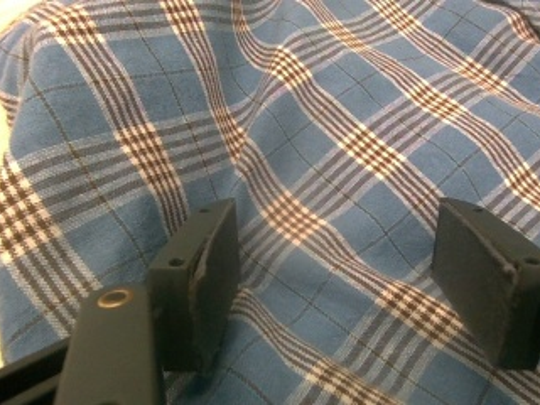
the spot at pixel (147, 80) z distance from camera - 126 mm
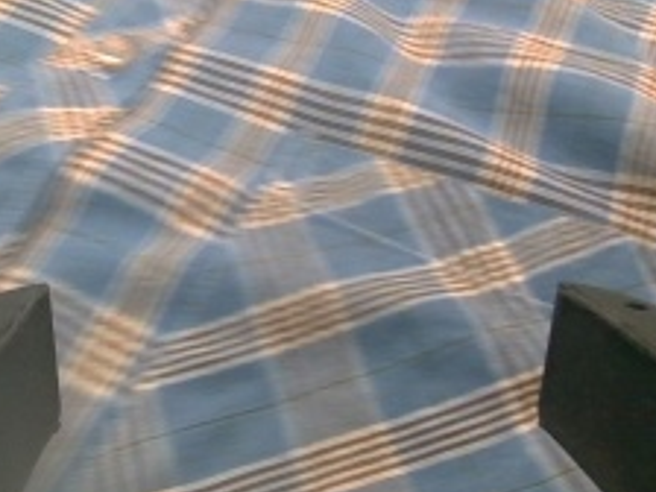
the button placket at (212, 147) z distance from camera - 174 mm
